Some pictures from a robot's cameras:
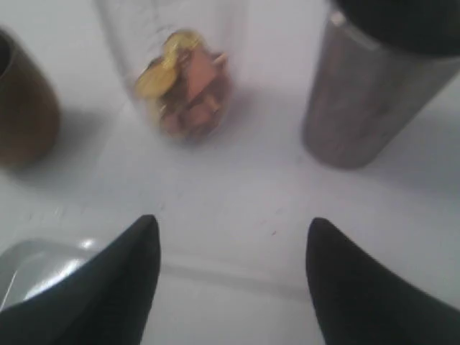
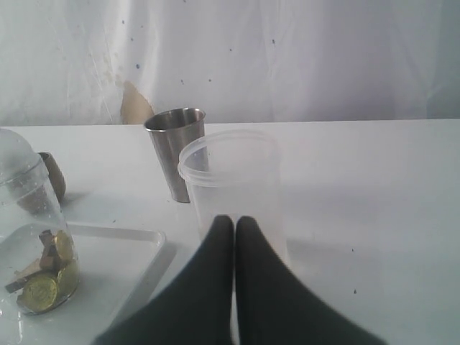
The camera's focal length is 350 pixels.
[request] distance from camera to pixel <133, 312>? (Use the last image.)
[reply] 0.357 meters
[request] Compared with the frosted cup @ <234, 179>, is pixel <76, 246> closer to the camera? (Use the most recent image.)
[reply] no
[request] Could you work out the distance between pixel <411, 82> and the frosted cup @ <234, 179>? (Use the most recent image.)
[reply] 0.565 meters
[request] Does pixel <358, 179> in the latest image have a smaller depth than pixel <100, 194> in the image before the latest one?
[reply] no
